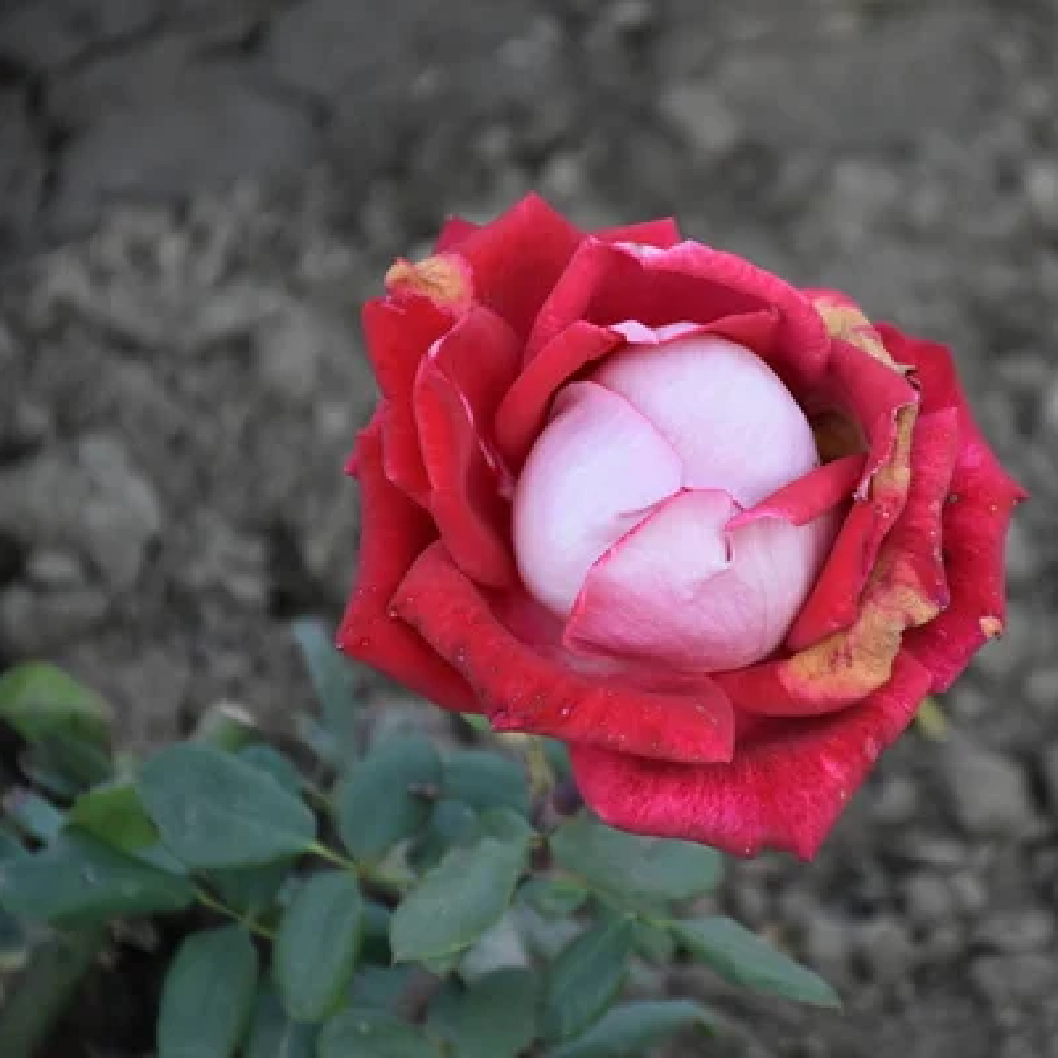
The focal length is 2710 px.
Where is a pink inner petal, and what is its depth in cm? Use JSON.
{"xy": [699, 585], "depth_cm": 34.2}
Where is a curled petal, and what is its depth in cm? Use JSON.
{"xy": [757, 776], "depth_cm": 35.2}
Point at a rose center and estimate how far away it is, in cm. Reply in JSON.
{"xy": [670, 506], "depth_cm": 34.0}
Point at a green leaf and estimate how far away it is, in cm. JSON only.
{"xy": [223, 808], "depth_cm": 41.2}
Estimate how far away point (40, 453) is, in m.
0.614
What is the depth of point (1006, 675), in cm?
61.1
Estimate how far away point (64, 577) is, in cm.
58.6
